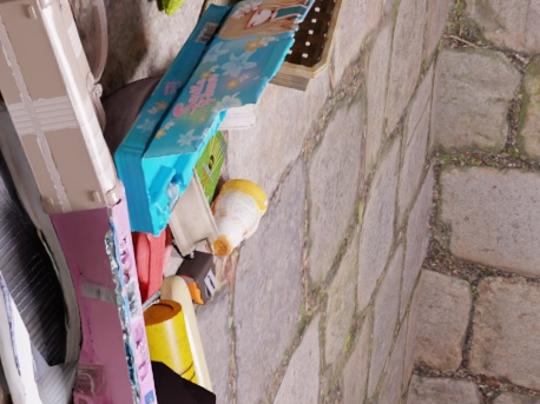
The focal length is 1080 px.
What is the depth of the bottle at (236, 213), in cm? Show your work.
Endpoints: (251, 180), (215, 256)
Actual span: about 10.2 cm
Span in the image = sqrt((251 - 215)^2 + (256 - 180)^2) = 84 px
Depth = focal length * actual span / span in the image = 1080 * 10.2 / 84 = 131.1 cm
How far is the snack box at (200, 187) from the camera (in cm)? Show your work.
Endpoints: (216, 133), (203, 249)
Actual span: about 13.2 cm
Span in the image = sqrt((216 - 203)^2 + (249 - 133)^2) = 117 px
Depth = focal length * actual span / span in the image = 1080 * 13.2 / 117 = 121.8 cm
